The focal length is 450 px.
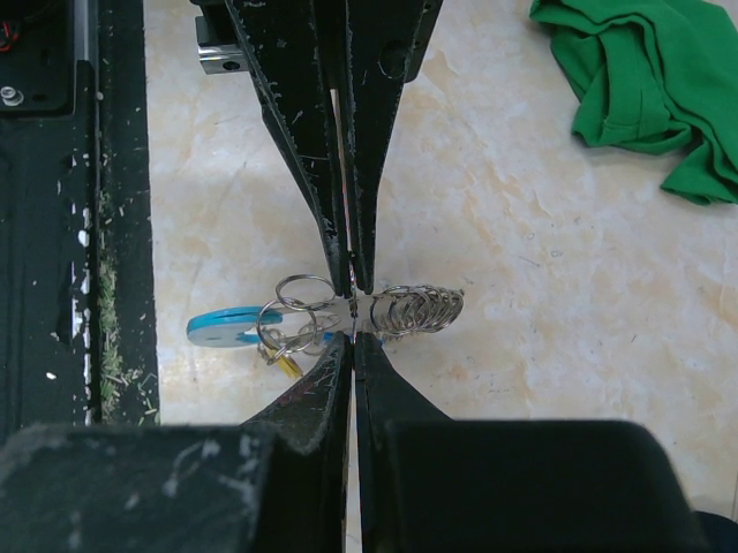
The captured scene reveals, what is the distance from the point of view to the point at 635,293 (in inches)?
14.57

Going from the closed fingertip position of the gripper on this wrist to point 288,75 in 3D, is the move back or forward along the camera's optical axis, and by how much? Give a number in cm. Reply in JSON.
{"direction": "back", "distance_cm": 3.9}

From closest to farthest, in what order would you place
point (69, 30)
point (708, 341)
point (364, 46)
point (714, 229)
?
point (364, 46) < point (69, 30) < point (708, 341) < point (714, 229)

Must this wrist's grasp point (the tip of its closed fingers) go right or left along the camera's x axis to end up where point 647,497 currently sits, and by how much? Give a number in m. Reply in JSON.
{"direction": "right", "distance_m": 0.023}

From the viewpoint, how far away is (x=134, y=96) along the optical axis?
35.6 cm

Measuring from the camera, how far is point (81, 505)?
30 millimetres

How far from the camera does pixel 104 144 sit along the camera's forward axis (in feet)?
1.135

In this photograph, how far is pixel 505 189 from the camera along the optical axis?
0.375 metres

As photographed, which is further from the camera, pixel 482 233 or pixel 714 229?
pixel 714 229

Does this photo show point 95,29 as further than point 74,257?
Yes

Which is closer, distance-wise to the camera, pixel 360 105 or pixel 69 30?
pixel 360 105

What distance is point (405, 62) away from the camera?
11.3 centimetres

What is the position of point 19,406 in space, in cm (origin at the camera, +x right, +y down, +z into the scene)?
(-22.1, 8.0, 28.2)

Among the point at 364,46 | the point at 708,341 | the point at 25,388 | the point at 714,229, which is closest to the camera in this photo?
the point at 364,46

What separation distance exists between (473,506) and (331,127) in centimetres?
11.0

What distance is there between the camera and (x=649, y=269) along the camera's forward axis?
1.238 ft

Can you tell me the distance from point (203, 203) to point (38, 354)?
0.482 ft

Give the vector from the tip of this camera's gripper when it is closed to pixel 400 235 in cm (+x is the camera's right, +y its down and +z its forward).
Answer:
(2.8, -5.5, 20.2)

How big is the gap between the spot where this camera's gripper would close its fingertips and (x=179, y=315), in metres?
0.208

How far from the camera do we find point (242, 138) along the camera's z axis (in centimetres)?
35.2

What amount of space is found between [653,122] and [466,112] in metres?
0.153

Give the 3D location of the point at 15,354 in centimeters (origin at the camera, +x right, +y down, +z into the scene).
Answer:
(-22.9, 4.8, 28.9)

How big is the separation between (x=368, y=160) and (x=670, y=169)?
0.395 m

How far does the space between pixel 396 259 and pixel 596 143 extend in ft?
0.658

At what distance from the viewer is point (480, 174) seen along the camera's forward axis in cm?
37.5

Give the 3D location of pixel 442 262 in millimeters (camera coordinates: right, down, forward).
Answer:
(57, -14, 351)

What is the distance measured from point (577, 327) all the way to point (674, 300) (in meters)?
0.095
